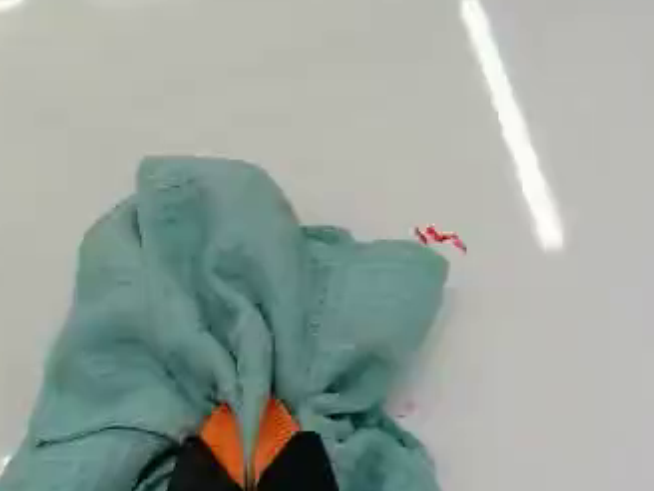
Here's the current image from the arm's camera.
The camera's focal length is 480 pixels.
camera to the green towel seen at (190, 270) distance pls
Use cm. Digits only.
18.8
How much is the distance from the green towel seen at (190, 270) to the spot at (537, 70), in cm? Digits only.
23.5
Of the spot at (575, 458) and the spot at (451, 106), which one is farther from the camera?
spot at (451, 106)
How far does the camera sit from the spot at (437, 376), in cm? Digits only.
20.6
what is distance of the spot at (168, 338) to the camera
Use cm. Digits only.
17.0
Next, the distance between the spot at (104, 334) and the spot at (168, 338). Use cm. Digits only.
2.8
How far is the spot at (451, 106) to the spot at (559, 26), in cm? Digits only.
9.1
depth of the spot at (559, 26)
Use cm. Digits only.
33.5
